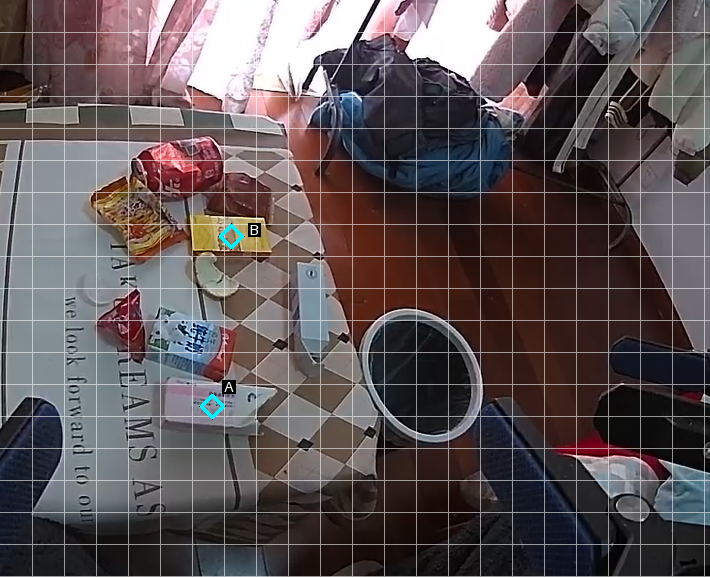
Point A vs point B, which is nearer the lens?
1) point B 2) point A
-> 2)
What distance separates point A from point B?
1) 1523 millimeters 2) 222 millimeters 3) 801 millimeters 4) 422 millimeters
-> 2)
